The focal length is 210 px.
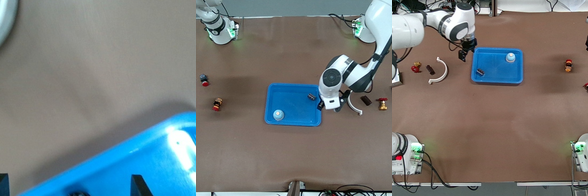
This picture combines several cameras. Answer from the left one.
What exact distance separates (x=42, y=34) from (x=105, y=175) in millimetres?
184

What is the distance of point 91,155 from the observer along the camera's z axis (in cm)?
25.1

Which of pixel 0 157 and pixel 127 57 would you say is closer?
pixel 127 57

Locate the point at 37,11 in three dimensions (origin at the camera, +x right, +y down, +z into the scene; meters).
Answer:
(-0.071, -0.101, 0.240)

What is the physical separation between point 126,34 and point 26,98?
0.457 feet

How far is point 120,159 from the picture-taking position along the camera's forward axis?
0.244 metres

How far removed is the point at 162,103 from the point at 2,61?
19.7cm

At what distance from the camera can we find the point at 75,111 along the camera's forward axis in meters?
0.247

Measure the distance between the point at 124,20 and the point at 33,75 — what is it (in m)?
0.122

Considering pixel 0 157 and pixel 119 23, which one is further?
pixel 0 157

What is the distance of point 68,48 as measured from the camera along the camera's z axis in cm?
24.1

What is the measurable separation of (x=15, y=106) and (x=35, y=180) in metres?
0.100

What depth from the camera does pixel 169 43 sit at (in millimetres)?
233

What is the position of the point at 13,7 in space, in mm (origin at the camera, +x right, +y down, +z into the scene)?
(-97, -103, 233)

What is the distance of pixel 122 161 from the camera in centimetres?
24.5

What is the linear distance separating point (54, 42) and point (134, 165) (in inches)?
6.76

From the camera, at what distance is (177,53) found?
0.767 feet

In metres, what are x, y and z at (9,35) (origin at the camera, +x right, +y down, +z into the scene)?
(-0.106, -0.075, 0.245)

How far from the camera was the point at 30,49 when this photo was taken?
24.4 cm

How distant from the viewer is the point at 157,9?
0.231 metres
